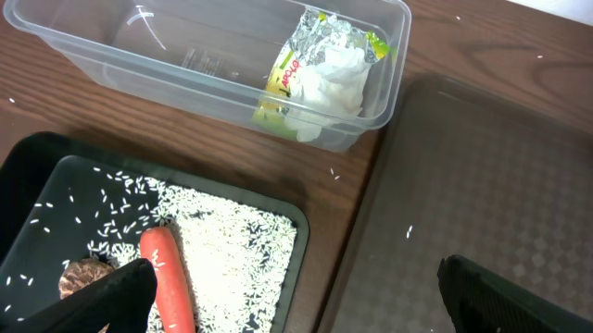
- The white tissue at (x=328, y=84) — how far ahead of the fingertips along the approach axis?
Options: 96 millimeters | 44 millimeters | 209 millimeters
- 209 millimeters
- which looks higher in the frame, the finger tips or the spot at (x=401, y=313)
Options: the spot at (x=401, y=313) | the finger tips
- the finger tips
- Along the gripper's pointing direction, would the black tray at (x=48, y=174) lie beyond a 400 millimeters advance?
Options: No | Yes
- No
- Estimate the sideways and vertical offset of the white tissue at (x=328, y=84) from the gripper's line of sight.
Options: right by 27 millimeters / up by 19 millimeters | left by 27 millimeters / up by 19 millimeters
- right by 27 millimeters / up by 19 millimeters
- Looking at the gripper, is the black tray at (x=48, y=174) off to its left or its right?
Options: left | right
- left
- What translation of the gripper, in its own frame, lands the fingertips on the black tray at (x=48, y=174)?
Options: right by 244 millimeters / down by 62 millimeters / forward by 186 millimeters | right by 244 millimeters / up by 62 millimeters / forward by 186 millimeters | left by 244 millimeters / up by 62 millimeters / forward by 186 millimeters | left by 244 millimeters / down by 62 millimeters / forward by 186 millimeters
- left by 244 millimeters / down by 62 millimeters / forward by 186 millimeters
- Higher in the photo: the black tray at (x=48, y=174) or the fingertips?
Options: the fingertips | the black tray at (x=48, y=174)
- the black tray at (x=48, y=174)
